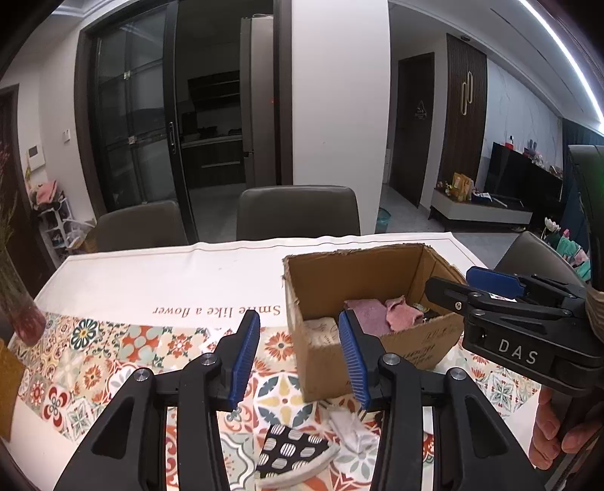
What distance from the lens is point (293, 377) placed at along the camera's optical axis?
0.315 m

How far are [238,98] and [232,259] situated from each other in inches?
127.52

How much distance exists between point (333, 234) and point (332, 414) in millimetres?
529

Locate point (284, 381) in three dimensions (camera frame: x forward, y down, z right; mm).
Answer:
(308, 183, -22)

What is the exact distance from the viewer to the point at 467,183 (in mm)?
1899

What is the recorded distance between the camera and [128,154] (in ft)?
3.903

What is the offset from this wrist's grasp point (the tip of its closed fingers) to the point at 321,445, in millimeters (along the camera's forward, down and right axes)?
(68, 179, 26)

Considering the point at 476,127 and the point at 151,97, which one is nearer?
the point at 151,97

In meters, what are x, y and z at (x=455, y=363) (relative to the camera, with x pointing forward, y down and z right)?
(0.304, 0.185, 0.270)

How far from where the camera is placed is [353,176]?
1.382m

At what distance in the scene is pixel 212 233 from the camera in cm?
210.0

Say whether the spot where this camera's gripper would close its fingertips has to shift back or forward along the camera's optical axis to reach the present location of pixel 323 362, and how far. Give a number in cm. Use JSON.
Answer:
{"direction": "forward", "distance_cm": 7.4}

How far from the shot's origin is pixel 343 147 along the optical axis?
1268mm

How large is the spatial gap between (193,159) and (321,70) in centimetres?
255.8

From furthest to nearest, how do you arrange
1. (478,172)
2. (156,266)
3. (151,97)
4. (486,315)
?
(478,172) → (151,97) → (156,266) → (486,315)

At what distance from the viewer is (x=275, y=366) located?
32.9 cm

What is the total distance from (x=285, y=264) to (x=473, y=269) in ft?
0.700

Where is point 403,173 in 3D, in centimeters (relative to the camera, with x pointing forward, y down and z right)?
(297.1, -121.4, 151.1)

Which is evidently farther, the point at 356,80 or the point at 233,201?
the point at 233,201

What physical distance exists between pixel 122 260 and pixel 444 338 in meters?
0.796

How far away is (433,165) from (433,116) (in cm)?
62.0

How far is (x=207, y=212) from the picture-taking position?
8.252 ft

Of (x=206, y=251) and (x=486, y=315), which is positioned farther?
(x=206, y=251)

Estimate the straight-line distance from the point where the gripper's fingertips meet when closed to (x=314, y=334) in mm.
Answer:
233

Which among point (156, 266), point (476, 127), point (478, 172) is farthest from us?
point (478, 172)

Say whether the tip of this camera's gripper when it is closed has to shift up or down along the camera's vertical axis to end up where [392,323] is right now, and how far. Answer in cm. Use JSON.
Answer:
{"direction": "down", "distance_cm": 5.8}

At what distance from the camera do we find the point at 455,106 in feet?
5.472
